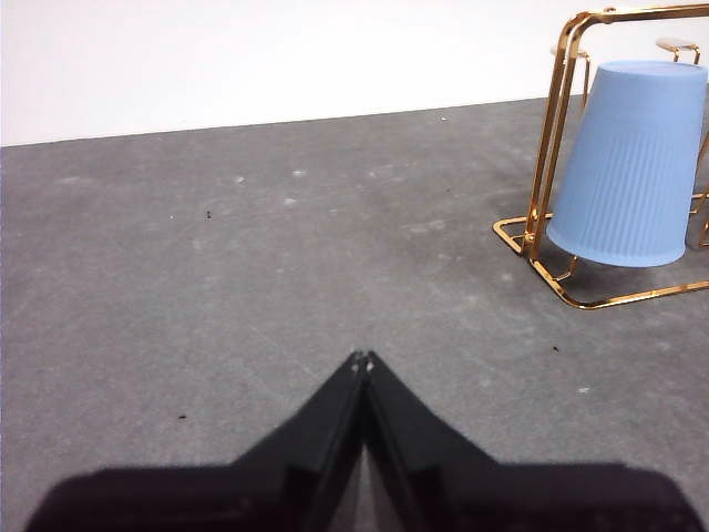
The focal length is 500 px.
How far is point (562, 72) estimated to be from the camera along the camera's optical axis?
0.313 metres

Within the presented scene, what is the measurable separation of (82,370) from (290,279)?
147 millimetres

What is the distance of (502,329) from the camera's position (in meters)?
0.327

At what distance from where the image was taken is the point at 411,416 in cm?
9.4

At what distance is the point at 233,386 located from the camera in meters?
0.292

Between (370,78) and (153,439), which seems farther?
(370,78)

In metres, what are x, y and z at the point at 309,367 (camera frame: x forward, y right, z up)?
(0.303, -0.032, -0.061)

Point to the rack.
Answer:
[548,178]

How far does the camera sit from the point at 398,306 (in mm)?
351

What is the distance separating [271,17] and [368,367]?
0.642 metres

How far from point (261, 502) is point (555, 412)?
251 millimetres

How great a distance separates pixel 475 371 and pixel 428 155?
1.148 ft

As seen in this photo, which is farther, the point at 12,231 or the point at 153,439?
the point at 12,231

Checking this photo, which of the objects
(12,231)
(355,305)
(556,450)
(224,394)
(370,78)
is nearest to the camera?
(556,450)

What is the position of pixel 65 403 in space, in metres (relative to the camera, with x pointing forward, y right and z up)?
(0.285, -0.167, -0.077)

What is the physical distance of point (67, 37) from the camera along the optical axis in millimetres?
616

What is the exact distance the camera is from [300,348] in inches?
12.48

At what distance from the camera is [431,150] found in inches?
23.70
